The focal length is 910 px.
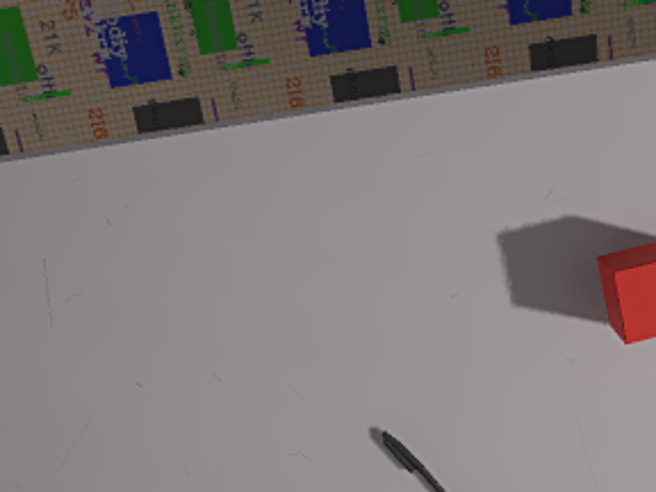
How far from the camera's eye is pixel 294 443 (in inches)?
15.44

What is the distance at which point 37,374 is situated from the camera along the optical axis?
1.296 ft

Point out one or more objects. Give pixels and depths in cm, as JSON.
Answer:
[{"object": "cube", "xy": [650, 290], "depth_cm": 33.7}]

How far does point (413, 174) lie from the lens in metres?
0.367

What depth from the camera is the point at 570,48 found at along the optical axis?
120.0 centimetres

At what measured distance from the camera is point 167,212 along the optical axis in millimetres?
378

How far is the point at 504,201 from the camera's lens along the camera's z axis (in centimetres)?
36.6

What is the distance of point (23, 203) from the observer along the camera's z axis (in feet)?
1.253
